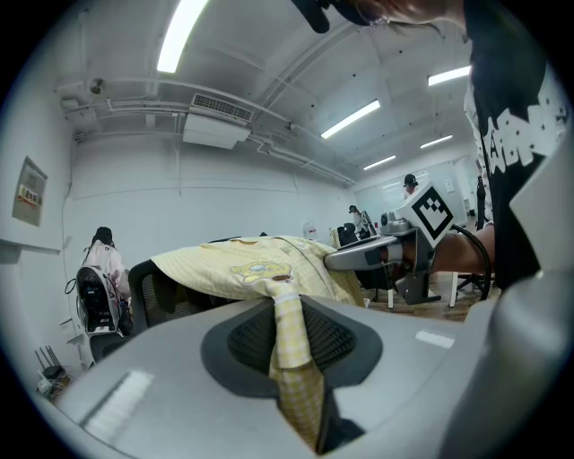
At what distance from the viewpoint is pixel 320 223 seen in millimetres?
3923

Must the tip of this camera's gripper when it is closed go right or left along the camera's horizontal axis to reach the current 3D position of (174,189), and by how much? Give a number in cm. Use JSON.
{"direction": "left", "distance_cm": 164.8}

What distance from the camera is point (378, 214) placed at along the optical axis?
495.4cm

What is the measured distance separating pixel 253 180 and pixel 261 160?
61.1 centimetres

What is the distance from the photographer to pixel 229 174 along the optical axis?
2.253 m

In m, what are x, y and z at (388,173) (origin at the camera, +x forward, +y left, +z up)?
(4.512, -4.112, 2.200)

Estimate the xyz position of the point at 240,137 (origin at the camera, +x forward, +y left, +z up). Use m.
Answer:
(1.946, 0.767, 1.501)

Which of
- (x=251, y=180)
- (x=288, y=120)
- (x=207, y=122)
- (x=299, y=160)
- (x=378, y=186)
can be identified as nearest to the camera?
(x=207, y=122)

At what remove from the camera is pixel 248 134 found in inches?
76.23

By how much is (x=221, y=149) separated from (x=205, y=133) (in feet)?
1.924

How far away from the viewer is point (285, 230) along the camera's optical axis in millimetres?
2942

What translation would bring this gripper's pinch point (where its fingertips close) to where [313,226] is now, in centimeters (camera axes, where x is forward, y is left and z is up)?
(319.7, -64.5, 8.7)

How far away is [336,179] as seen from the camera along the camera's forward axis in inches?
186.67

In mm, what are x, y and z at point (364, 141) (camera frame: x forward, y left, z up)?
(3665, -2555, 2861)

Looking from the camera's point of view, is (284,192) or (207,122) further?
(284,192)

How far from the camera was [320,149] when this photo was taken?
3.797 meters

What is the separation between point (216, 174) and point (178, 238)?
1.220m

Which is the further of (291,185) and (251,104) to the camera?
(291,185)

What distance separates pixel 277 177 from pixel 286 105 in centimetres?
157.7

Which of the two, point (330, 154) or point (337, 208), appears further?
point (337, 208)

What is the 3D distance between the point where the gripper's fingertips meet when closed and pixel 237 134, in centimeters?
247.7

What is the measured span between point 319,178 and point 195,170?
369.9 centimetres

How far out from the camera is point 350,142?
3641mm

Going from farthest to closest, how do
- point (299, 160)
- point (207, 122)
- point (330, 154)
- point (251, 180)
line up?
point (330, 154), point (299, 160), point (251, 180), point (207, 122)

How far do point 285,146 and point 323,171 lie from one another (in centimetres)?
135.7

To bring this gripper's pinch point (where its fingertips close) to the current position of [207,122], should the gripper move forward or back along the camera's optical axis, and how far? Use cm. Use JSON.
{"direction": "forward", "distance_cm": 133.6}

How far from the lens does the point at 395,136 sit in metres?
3.378
